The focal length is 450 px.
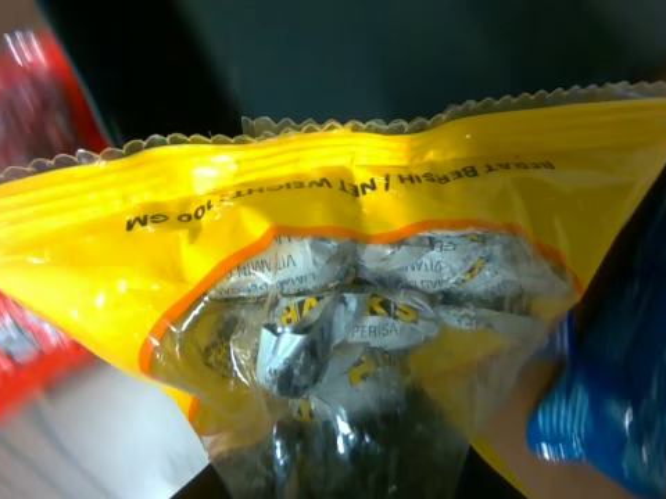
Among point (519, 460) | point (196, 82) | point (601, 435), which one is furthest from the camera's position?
point (196, 82)

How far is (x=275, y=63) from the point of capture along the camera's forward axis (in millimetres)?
244

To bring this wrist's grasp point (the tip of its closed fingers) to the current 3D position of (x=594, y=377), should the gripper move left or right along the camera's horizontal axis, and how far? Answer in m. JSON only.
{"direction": "right", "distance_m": 0.118}

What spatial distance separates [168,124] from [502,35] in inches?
7.35

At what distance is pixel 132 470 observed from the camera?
22.6 cm

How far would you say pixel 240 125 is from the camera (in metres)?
0.241

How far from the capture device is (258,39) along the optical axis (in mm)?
245

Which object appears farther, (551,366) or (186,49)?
(186,49)

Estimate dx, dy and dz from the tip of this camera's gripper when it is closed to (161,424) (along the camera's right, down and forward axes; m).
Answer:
(-0.088, 0.054, 0.133)

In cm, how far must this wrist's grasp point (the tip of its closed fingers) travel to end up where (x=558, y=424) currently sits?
16.5

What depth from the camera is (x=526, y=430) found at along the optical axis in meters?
0.223

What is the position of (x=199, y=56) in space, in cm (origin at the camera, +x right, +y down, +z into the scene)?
(-7.3, -10.6, 24.5)

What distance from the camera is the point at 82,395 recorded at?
9.06 inches

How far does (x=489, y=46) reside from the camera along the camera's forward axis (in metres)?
0.242

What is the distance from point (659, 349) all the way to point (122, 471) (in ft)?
0.843

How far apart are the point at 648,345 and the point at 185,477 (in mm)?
225

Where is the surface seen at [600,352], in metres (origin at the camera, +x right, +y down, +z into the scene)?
(0.123, 0.048, 0.204)

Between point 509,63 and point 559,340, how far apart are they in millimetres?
149

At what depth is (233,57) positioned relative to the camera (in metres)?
0.244

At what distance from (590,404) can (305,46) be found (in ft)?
0.746

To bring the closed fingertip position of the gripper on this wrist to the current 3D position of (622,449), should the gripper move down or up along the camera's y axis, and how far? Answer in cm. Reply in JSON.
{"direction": "down", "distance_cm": 5.3}

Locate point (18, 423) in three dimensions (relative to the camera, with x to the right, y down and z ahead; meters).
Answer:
(-0.160, 0.088, 0.230)

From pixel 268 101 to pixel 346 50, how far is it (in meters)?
0.051

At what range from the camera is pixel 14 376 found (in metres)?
0.209

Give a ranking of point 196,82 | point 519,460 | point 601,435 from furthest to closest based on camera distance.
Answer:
point 196,82 → point 519,460 → point 601,435

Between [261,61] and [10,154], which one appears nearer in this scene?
[10,154]

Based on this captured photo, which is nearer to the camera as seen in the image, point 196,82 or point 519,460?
point 519,460
